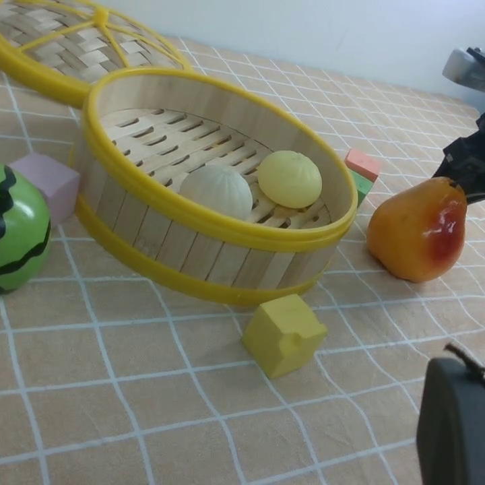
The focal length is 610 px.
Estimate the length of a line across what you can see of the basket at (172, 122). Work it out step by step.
Real span ≈ 19.3 cm
Opposite edges: (83, 134), (336, 246)
Span in the image = √((336 - 83)² + (246 - 134)²) = 277 px
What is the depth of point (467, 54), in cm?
53.0
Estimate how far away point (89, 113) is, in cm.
41.4
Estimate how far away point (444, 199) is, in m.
0.506
